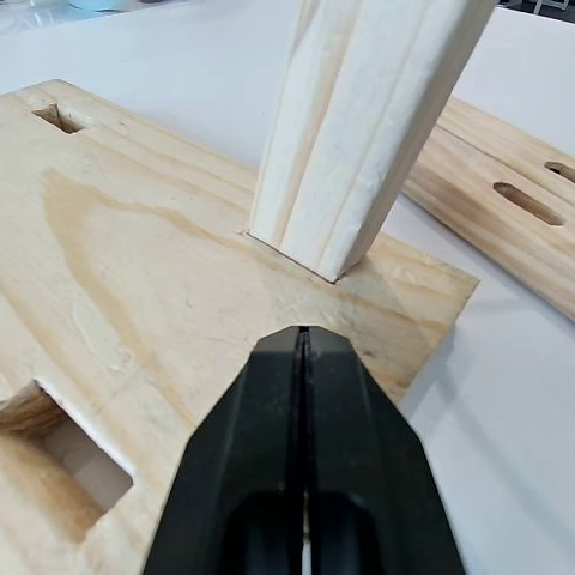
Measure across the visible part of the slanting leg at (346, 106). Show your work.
Actual size ≈ 4.3 cm
Endpoints: (286, 76), (422, 145)
Size in pixels = √((422 − 286)² + (145 − 76)²) = 153 px
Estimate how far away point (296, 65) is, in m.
0.100
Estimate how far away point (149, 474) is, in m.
0.085
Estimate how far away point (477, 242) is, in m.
0.174
